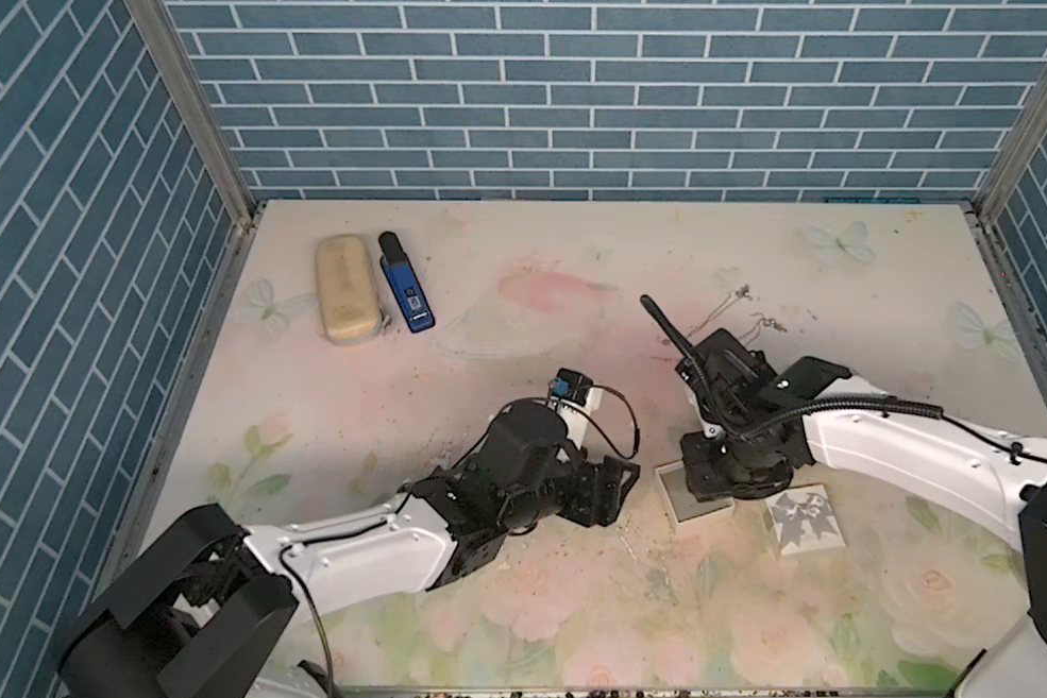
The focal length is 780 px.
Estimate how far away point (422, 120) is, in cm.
115.0
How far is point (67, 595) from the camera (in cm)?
85.2
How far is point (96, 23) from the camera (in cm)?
90.9
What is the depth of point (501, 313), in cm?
110.4
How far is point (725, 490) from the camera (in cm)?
78.6
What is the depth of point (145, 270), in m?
1.00
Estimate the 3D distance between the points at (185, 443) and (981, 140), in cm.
119.5
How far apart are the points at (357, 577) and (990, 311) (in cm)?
95.3
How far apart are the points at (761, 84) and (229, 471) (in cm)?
86.1
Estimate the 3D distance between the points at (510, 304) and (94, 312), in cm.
50.8
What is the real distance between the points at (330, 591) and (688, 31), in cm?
80.3
